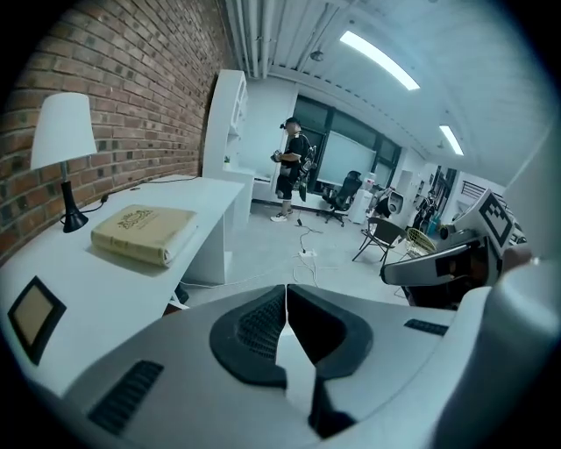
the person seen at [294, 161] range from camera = 1.81 m
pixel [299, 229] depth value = 2.14 m
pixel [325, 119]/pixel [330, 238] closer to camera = pixel [330, 238]
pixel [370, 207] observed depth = 3.01 m
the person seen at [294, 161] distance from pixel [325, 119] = 1.88 m
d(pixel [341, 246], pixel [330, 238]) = 0.25 m
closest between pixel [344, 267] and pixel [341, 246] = pixel [344, 267]
